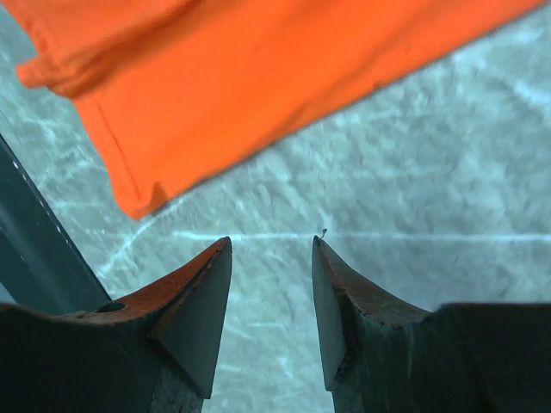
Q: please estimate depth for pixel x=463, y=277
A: Approximately 209 mm.
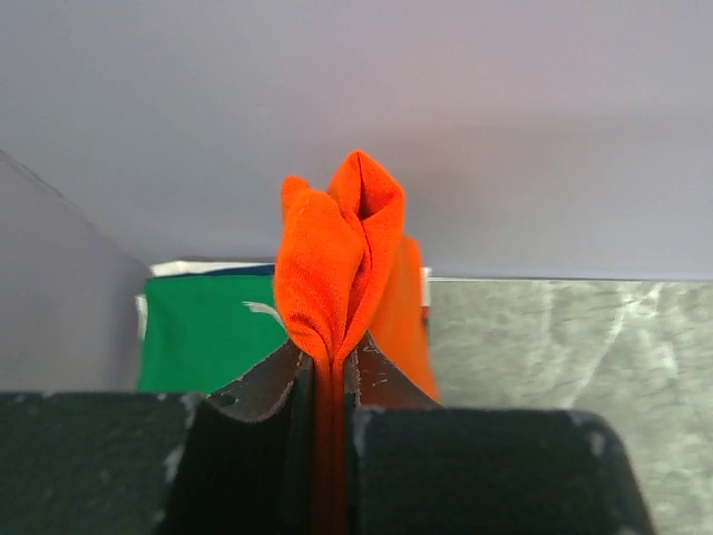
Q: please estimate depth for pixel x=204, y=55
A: Approximately 181 mm.
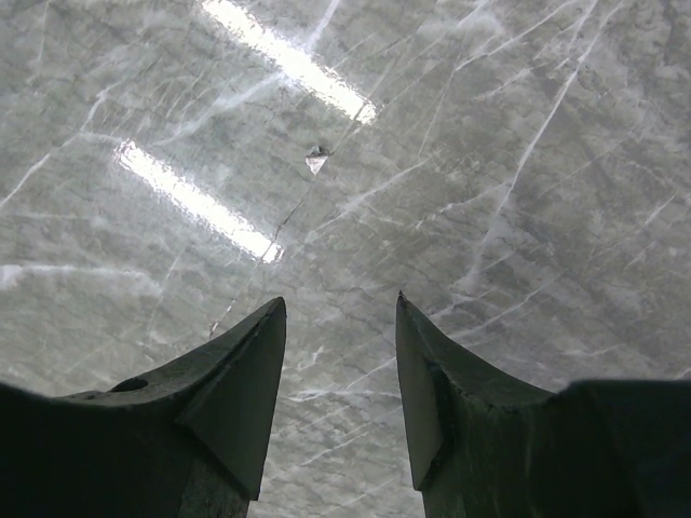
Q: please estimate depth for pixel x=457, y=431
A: Approximately 61 mm.
